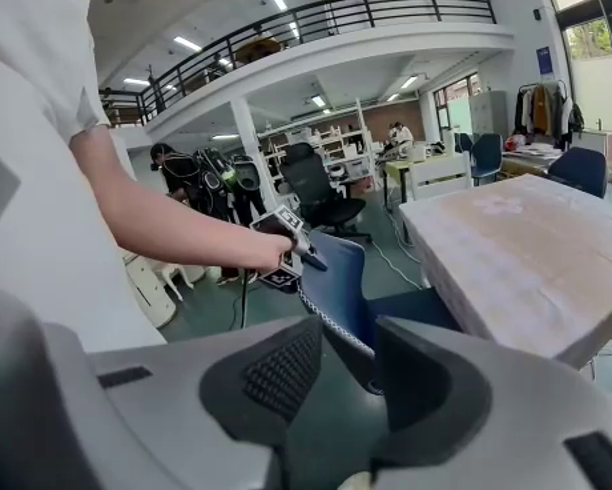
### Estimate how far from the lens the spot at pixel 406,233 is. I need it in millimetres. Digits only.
1698

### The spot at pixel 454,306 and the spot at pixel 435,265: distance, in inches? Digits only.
4.7

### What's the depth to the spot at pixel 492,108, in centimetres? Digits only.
231.2

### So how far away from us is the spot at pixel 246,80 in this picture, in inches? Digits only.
112.4

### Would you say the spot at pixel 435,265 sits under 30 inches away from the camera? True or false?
true

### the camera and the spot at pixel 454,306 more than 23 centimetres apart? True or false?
true

